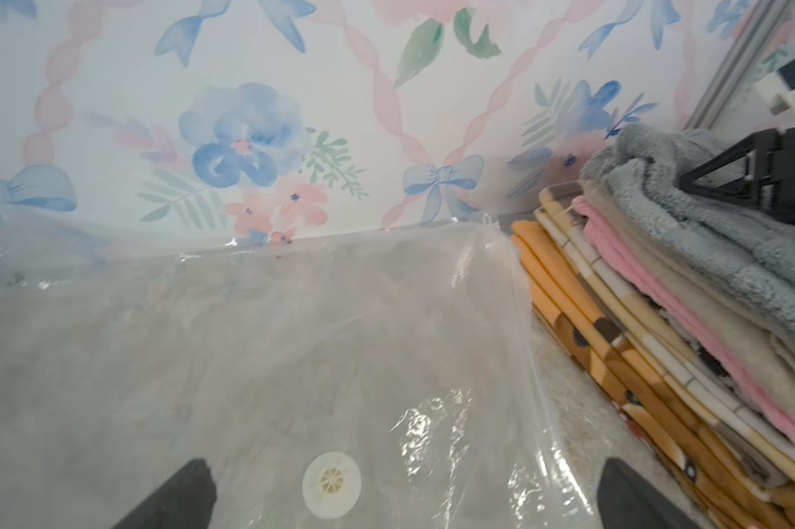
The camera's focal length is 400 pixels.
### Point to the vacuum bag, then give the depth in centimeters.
(215, 347), 45.8 cm

